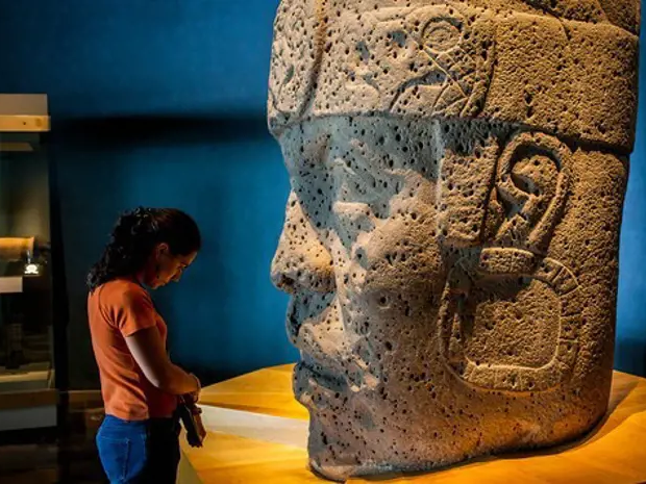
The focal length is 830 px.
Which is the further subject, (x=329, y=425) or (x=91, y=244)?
(x=91, y=244)

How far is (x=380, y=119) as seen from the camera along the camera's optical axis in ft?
6.75

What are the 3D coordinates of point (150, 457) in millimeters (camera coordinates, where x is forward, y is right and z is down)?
(2004, -417, 521)

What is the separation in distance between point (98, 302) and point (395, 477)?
34.9 inches

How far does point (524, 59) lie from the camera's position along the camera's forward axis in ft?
6.64

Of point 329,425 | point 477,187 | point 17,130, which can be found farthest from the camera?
point 17,130

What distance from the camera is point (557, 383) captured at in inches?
83.1

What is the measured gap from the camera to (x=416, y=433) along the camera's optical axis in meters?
2.14

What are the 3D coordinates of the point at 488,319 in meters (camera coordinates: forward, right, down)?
(2.09, 0.42, 0.19)

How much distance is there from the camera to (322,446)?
2.40 meters

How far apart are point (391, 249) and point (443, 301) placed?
185 millimetres

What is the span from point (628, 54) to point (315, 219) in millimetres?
964

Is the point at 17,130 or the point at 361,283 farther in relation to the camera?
the point at 17,130

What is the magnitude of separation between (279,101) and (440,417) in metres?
0.97

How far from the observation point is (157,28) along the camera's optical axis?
3.96 m

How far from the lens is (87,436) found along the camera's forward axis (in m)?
3.80

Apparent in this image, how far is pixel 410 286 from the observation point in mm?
2035

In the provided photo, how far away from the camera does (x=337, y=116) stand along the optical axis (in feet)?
6.98

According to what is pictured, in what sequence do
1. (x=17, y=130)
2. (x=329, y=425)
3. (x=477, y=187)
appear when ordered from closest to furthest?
(x=477, y=187)
(x=329, y=425)
(x=17, y=130)

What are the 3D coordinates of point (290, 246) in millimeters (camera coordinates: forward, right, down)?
(2364, -94, 12)

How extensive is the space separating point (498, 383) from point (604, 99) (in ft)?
2.59

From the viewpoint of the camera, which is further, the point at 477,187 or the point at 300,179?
the point at 300,179

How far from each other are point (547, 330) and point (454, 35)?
77cm
